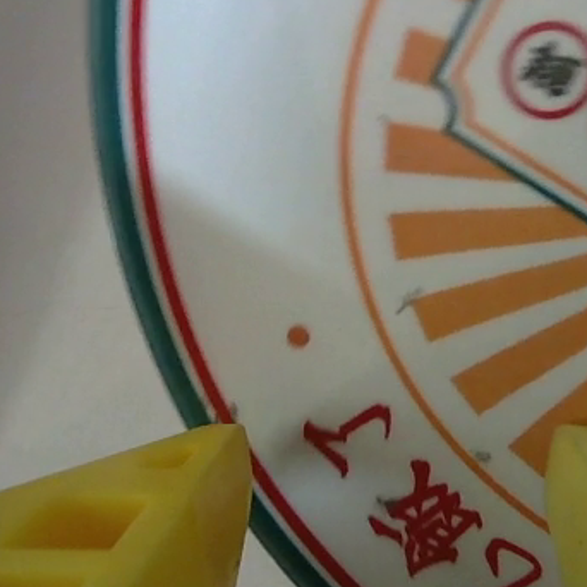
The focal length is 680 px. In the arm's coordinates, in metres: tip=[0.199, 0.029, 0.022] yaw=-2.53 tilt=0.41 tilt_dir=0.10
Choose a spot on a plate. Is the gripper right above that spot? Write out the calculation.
Plate: at (517, 122)
Spot straight below the gripper: (402, 459)
Offset right in the image ≈ 0.013 m
Offset up in the image ≈ 0.047 m
Image right, in the arm's axes = (cos(yaw), sin(yaw)) = (cos(-2.53), sin(-2.53)) = (-0.819, -0.574)
Image up, in the arm's axes = (-sin(yaw), cos(yaw)) = (0.574, -0.819)
Move = offset right · image right + offset up · image up = 0.013 · (-0.819, -0.574) + 0.047 · (0.574, -0.819) = (0.016, -0.046) m
Target = tip + move = (0.199, 0.029) + (0.016, -0.046) = (0.215, -0.017) m
Length of the move = √(0.016² + (-0.046)²) = 0.049 m
Lined up (within 0.02 m)? 0.049 ≥ 0.02, so no
